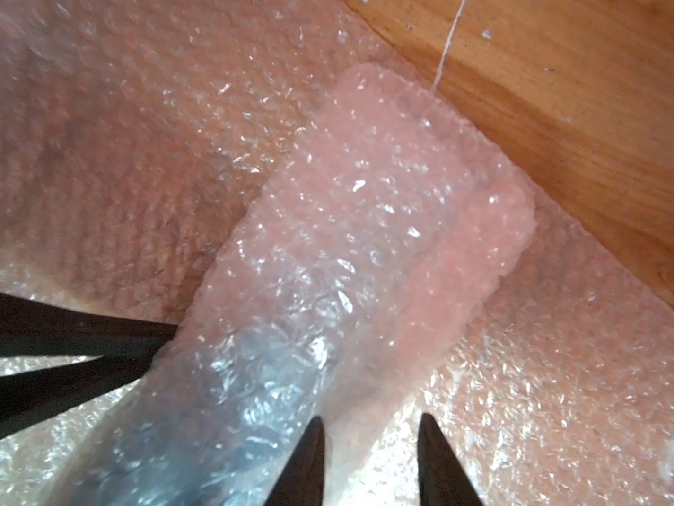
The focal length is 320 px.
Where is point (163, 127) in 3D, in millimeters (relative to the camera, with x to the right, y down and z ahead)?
(-78, -54, 156)

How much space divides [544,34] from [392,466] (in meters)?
0.19

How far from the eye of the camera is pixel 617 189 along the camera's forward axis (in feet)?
0.41

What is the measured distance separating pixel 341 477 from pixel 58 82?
0.22 m

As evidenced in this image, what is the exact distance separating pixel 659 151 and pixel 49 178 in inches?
10.90

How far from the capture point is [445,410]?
0.471ft

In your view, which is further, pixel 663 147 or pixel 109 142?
pixel 109 142

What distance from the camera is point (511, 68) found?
0.13m

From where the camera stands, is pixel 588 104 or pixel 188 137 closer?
pixel 588 104

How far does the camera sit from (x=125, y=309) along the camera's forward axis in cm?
16.6

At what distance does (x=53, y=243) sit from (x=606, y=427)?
0.893 ft

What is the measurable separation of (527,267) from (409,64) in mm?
98

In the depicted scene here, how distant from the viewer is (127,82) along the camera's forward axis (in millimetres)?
158

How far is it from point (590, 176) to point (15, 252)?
27.1cm

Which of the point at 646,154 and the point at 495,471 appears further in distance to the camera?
the point at 495,471

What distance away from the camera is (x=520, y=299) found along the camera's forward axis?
13.4 cm

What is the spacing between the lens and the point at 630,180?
4.85 inches

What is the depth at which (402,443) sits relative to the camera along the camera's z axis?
0.15 meters

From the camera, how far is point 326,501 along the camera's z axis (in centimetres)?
15.6

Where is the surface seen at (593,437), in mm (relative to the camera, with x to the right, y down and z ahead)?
(118, 79, 133)

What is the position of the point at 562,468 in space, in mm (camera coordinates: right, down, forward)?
(105, 93, 136)
